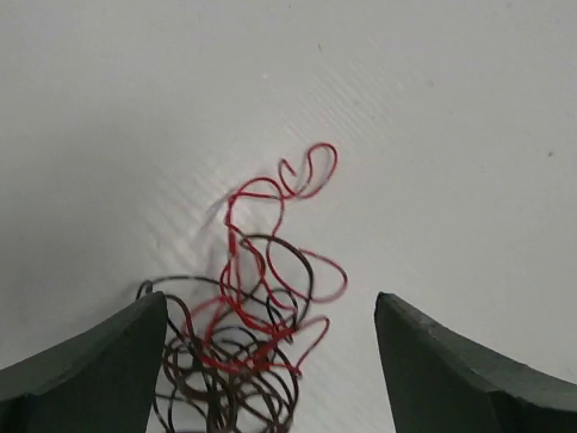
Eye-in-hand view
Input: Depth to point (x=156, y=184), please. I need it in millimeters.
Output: Roughly 194 mm from the viewpoint.
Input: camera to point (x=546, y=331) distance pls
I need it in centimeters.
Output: That's 25.7 cm.
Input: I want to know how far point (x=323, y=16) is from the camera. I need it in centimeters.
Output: About 22.6 cm.
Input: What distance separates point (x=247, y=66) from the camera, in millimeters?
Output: I'd say 211 mm.
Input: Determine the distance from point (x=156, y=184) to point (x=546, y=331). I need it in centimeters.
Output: Close to 22.1 cm.
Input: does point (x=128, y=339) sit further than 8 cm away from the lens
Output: Yes
